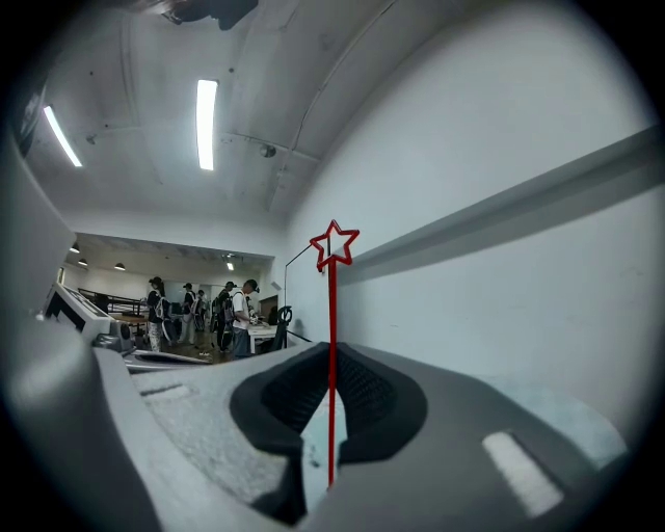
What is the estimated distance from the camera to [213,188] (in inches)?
96.03

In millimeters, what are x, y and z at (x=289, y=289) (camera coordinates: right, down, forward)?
(-578, 319, 1969)

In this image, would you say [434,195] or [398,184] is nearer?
[434,195]

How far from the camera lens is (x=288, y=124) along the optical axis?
4.956 feet

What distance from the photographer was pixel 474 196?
49.6cm

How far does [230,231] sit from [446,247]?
10.910 feet

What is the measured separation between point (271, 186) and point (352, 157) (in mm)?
1945

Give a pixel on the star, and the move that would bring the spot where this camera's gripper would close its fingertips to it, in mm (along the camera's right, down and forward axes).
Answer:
(336, 244), offset (23, -231, 1296)

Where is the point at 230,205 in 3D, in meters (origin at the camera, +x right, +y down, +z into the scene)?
(-2.143, -1.222, 2.792)

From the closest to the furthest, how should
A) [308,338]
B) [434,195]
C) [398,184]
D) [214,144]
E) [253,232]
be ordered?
[434,195], [398,184], [308,338], [214,144], [253,232]

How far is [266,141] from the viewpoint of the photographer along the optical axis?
5.330 ft

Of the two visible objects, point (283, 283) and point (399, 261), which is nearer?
point (399, 261)

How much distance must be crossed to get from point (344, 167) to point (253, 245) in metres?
2.318

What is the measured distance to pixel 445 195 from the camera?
0.612 m

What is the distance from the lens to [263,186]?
2630 mm

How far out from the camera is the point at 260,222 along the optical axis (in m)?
3.066

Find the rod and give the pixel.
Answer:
(334, 342)

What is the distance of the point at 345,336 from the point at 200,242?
294.2 cm

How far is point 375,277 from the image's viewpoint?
1170mm
